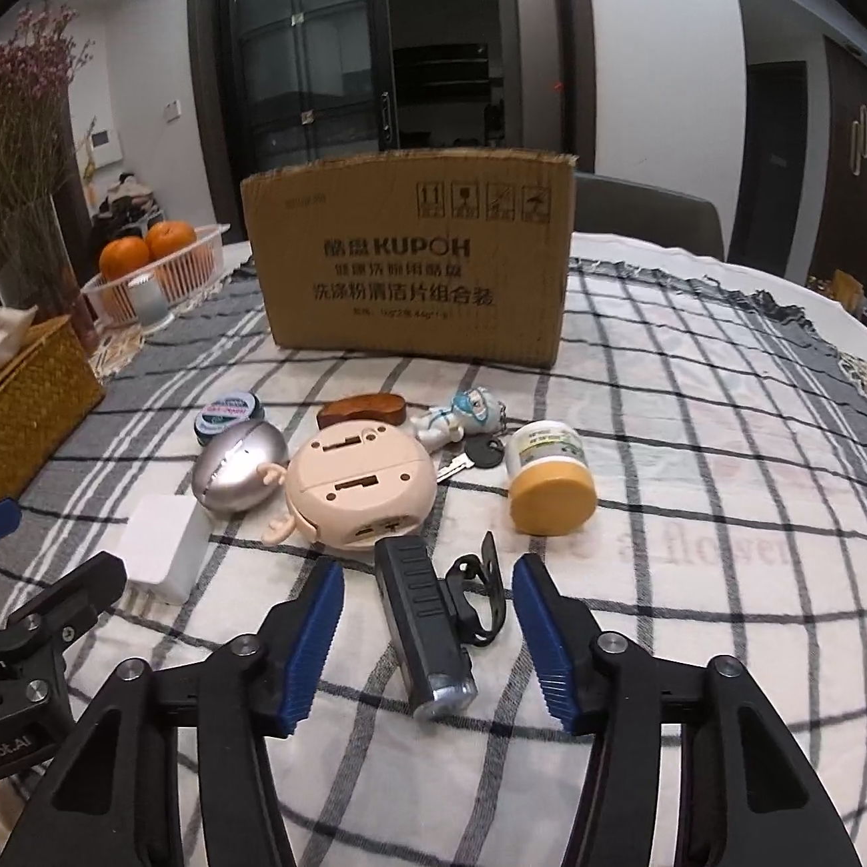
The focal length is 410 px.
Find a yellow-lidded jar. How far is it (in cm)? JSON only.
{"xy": [551, 483], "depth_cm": 16.5}
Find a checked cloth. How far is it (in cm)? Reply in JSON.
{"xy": [766, 522], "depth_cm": 17.7}
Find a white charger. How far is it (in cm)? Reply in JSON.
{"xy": [162, 546], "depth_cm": 16.7}
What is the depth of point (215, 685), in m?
0.061
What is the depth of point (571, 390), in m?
0.268
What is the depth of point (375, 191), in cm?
21.5
